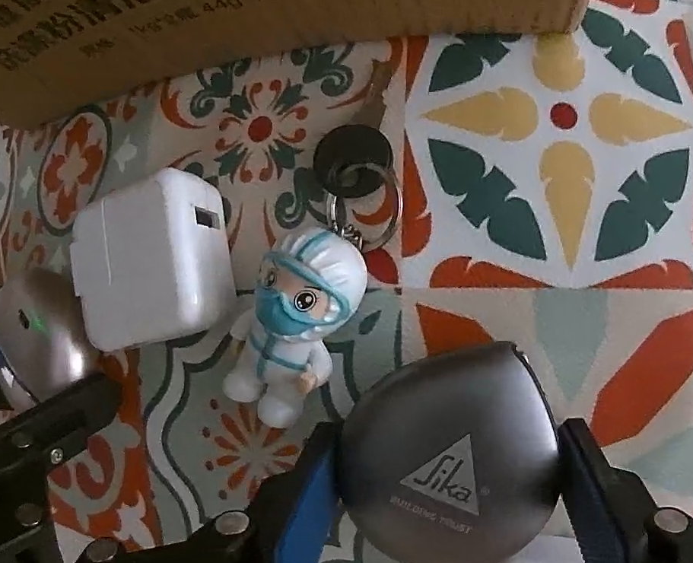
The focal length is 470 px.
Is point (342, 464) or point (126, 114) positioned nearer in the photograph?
point (342, 464)

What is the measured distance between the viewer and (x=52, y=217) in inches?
6.64

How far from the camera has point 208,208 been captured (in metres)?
0.129

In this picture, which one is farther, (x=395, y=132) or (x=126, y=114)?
(x=126, y=114)

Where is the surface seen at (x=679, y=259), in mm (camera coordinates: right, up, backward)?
(90, 8, -105)

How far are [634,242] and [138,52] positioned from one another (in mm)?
161

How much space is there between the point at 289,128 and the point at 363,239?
44 mm

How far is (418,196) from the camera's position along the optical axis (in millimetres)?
126

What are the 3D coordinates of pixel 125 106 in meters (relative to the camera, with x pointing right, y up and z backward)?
(-0.089, 0.067, -0.161)

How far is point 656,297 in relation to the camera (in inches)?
4.19

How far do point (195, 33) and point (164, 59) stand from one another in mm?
21

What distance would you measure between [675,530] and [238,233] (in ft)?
0.440

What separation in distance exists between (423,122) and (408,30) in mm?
30

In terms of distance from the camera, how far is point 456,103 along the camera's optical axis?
0.125 meters

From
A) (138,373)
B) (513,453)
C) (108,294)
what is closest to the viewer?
(513,453)

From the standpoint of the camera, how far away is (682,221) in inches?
4.14

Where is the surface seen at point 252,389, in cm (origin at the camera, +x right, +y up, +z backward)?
(-2.6, -2.8, -12.2)

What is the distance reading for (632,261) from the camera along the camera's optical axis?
10.9cm

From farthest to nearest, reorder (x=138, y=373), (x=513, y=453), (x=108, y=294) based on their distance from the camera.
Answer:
(x=138, y=373)
(x=108, y=294)
(x=513, y=453)

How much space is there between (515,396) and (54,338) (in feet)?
0.456

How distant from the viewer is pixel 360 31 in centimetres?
12.7

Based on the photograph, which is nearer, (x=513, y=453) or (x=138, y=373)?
(x=513, y=453)

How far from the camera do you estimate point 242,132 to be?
0.471 feet
